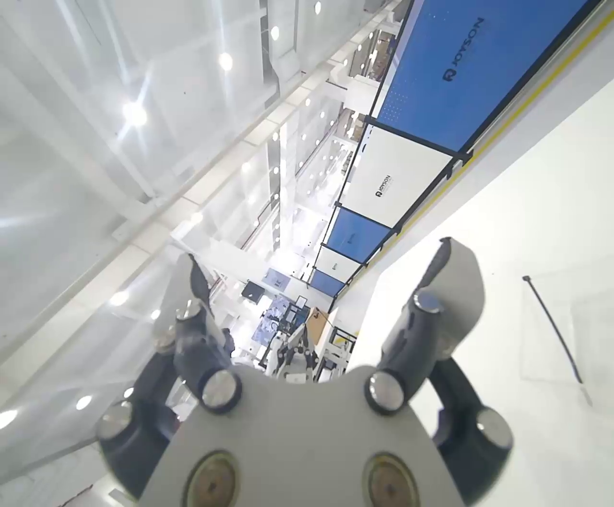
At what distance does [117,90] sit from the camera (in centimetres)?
341.4

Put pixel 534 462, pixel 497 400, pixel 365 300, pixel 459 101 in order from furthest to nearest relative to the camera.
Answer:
pixel 365 300
pixel 459 101
pixel 497 400
pixel 534 462

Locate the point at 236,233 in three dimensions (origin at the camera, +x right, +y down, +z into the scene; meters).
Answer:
(-2.425, -0.274, 7.041)

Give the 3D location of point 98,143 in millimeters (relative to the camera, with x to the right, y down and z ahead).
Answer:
(-3490, -1593, 3457)

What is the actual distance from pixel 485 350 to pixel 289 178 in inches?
280.15

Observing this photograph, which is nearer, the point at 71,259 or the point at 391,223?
the point at 391,223

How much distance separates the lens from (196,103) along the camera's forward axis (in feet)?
14.893

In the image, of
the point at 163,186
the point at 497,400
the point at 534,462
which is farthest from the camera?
the point at 163,186

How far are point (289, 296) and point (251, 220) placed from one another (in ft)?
9.937

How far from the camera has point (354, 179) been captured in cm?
290.5

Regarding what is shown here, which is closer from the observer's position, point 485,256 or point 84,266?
point 485,256

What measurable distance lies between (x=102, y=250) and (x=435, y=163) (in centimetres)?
582.4

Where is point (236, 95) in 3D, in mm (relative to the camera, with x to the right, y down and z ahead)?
(-1814, -3549, 5199)

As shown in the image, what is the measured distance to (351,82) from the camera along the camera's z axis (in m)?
7.049

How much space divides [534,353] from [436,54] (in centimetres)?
234.7

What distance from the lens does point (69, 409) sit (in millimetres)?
4509

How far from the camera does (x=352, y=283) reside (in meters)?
4.577

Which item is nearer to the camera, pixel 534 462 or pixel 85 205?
pixel 534 462

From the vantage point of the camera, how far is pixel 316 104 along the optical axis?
7335 millimetres

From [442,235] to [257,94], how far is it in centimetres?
668.3

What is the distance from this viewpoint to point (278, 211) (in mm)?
7310

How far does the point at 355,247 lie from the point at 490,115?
2.500 m

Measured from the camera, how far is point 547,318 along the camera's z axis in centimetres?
21.7
